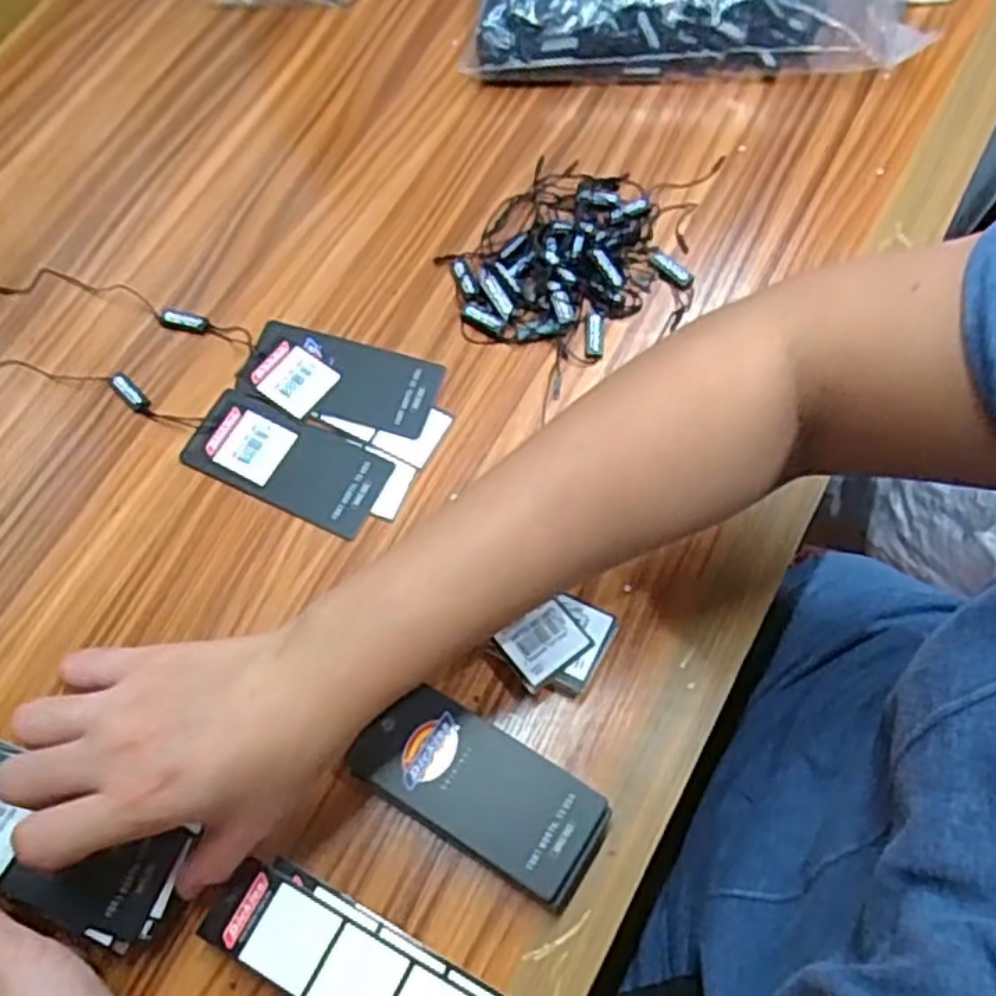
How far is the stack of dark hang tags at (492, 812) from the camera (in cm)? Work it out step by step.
Opposite edges: (372, 721), (589, 865)
Physical span: about 11.7 cm
Span in the image = sqrt((589 - 372)^2 + (865 - 721)^2) = 260 px
Focal length: about 840 px
Depth = focal length * physical span / span in the image = 840 * 11.7 / 260 = 37.8 cm
